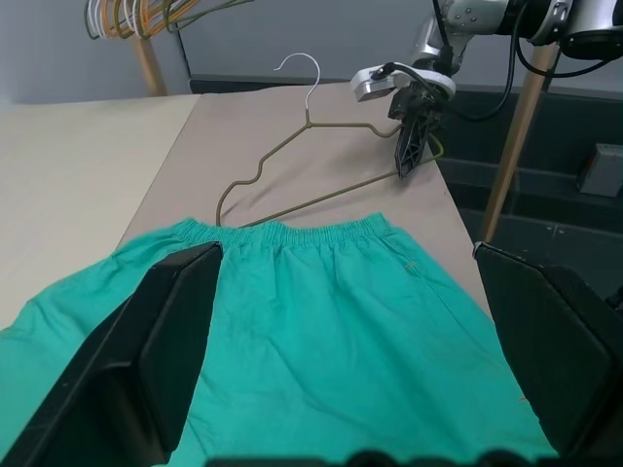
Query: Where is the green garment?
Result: The green garment is lying on the table, between the dark gripper jaws in view.
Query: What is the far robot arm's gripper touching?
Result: A wire hanger
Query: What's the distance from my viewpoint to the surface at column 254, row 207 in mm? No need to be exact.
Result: 463
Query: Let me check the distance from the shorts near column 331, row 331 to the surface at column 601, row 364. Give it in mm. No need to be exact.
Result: 259
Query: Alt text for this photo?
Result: A robot arm holds a wire hanger on a table beside a teal garment with an elastic waistband.
